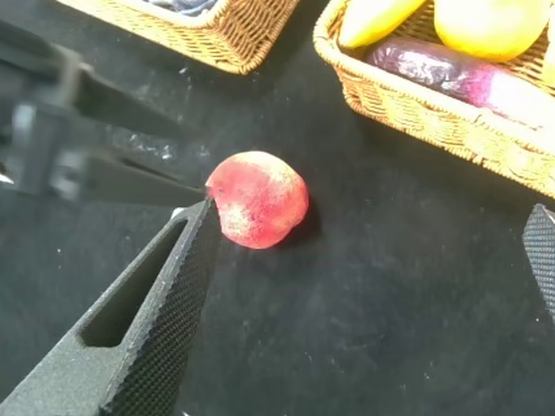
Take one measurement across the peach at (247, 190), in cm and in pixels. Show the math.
Actual size ≈ 6.8 cm
Endpoints: (220, 163), (290, 232)
Size in the image = sqrt((290 - 220)^2 + (232 - 163)^2) = 98 px
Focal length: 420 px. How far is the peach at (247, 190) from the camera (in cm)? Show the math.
Distance from the camera = focal length * actual size / size in the image = 420 * 6.8 / 98 = 29.1 cm
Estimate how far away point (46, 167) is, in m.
0.203
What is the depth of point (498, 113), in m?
0.253
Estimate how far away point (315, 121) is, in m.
0.349
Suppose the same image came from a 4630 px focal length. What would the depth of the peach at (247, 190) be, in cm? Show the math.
Distance from the camera = focal length * actual size / size in the image = 4630 * 6.8 / 98 = 321.3 cm
